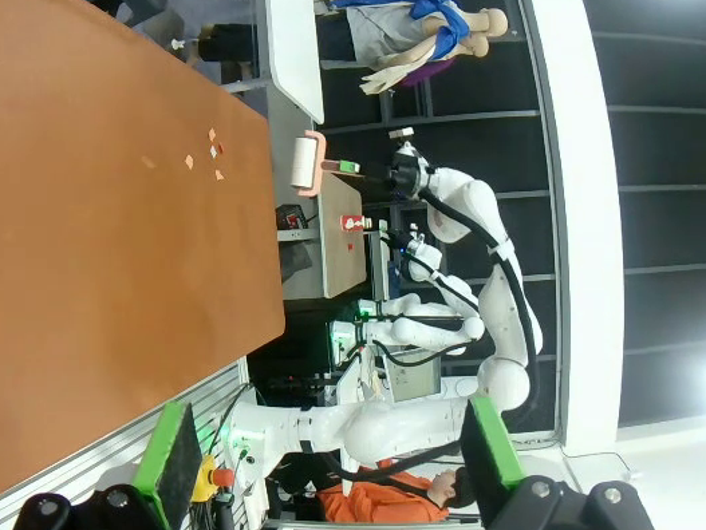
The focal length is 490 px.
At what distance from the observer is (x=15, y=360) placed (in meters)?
0.40

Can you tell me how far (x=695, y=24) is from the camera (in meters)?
3.55

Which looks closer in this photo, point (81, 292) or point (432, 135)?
point (81, 292)

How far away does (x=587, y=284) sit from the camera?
3871mm

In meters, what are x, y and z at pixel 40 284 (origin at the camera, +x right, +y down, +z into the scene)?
(-0.338, 0.020, 0.452)

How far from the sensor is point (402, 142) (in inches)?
43.74

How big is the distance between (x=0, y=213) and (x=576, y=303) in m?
4.20

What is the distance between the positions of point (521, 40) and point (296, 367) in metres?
3.65

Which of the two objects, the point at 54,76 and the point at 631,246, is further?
the point at 631,246

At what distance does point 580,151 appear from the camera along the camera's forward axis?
380.9 centimetres

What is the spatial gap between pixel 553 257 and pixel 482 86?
5.504 ft

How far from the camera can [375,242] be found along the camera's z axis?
9.562 ft

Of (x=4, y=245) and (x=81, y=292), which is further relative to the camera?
(x=81, y=292)

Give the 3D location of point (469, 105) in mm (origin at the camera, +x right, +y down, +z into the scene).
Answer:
(1065, -1448, 4166)

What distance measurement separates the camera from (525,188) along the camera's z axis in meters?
4.16

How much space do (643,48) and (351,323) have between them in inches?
151.81

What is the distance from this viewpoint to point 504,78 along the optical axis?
4.09 m
